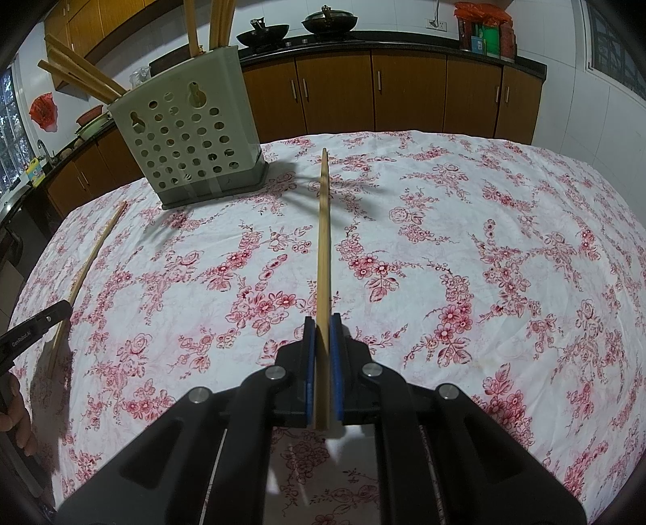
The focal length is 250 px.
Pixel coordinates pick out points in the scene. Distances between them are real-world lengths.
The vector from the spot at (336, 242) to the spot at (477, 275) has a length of 10.0 cm.
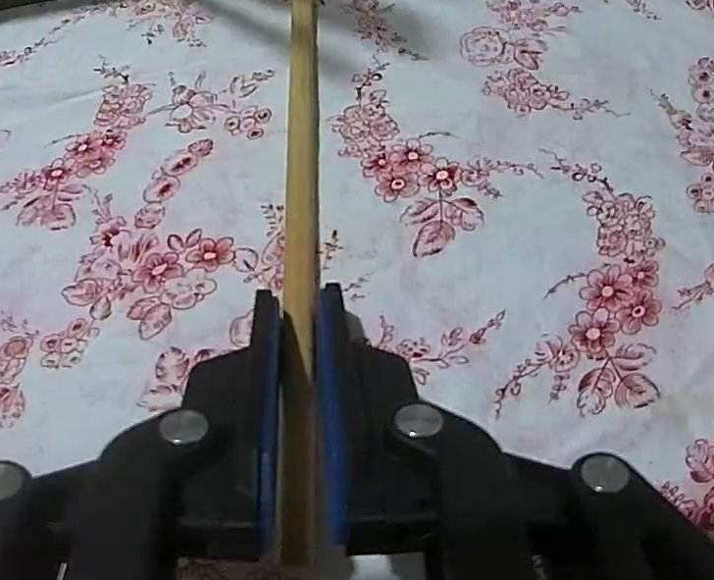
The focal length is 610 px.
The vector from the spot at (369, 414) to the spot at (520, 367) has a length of 5.4 cm.
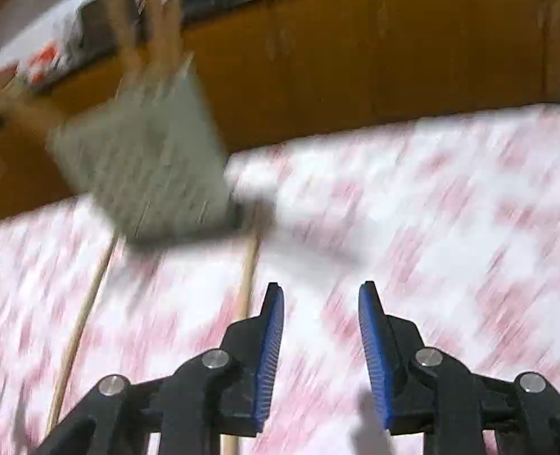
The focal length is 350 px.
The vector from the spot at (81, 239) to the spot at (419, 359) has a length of 41.2 cm.
